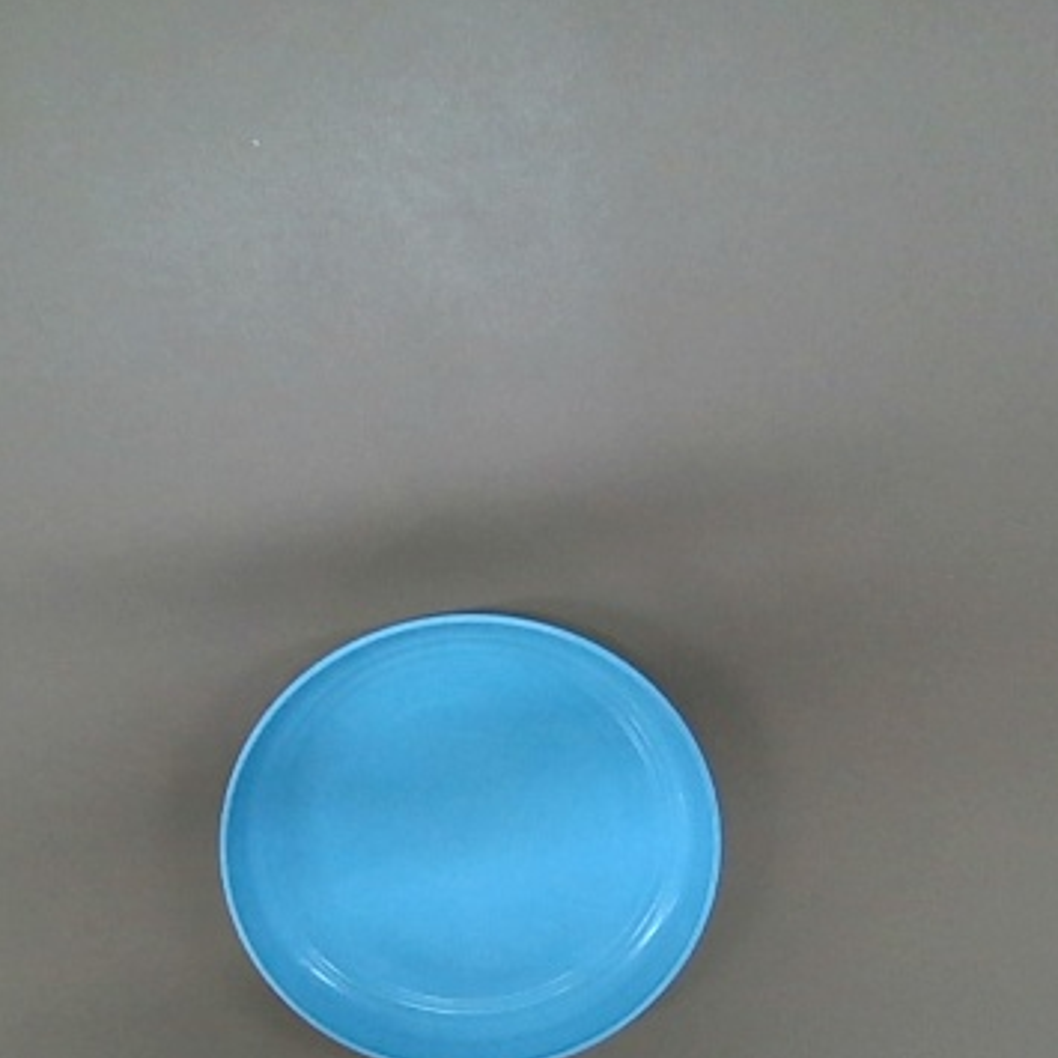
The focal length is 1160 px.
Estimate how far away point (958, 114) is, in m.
0.411
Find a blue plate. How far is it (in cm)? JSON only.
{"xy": [469, 821], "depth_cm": 47.2}
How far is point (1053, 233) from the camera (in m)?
0.423
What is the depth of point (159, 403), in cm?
43.2
